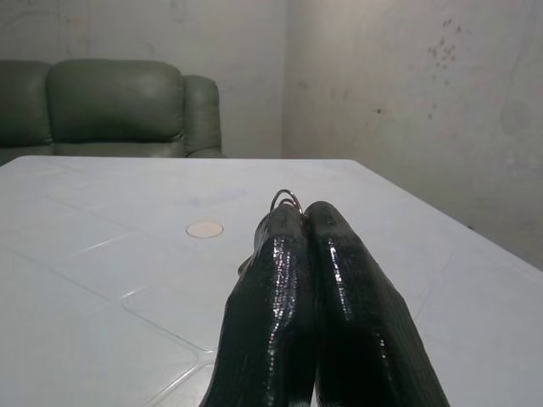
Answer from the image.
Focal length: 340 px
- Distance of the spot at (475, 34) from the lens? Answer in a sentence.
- The photo places the spot at (475, 34) at a depth of 25.9 inches.
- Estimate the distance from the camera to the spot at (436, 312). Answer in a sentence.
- The depth of the spot at (436, 312) is 13.4 inches.
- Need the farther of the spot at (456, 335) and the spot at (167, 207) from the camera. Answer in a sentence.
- Between the spot at (456, 335) and the spot at (167, 207), the one lying at greater depth is the spot at (167, 207).
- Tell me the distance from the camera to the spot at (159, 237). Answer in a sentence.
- In this image, the depth of the spot at (159, 237) is roughly 17.7 inches.
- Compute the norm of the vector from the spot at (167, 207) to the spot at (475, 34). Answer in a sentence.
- The actual distance between the spot at (167, 207) and the spot at (475, 34) is close to 25.6 inches.
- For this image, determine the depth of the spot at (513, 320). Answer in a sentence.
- The spot at (513, 320) has a depth from the camera of 13.1 inches.
